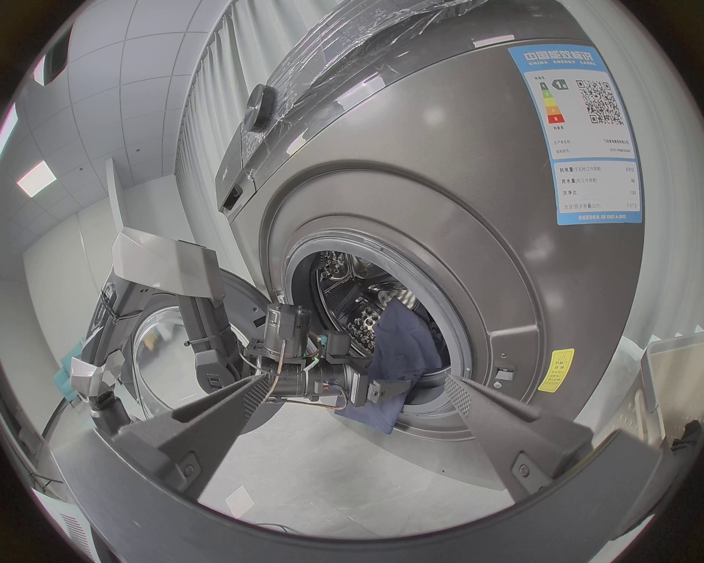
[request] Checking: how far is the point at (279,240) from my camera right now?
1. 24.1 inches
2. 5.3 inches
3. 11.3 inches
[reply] 3.
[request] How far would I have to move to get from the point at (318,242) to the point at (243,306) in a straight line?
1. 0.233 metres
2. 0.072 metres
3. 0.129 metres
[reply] 1.
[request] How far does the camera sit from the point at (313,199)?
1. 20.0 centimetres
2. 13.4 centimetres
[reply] 1.
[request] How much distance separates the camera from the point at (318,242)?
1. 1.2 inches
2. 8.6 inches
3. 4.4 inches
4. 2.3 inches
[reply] 2.
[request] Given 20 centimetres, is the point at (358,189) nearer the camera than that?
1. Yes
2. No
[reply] 1.
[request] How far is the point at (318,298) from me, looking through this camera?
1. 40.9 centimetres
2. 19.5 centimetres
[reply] 1.
